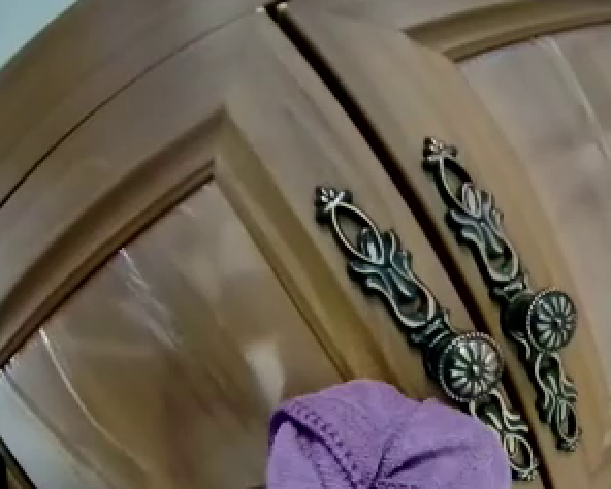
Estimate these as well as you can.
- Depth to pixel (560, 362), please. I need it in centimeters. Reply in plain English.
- I'd estimate 9.5 cm.
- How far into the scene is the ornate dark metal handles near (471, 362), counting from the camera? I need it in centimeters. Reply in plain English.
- Estimated at 7.9 cm.
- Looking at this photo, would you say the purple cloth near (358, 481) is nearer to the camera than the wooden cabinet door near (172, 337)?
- Yes.
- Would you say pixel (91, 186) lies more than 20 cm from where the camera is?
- No.
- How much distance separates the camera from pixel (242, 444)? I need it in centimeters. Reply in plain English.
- Maybe 10.3 cm.
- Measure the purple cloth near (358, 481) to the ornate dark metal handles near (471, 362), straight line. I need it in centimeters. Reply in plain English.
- 4.8 cm
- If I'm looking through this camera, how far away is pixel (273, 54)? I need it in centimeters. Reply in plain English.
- I'd estimate 11.6 cm.
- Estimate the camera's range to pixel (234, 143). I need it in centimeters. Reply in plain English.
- Close to 11.2 cm.
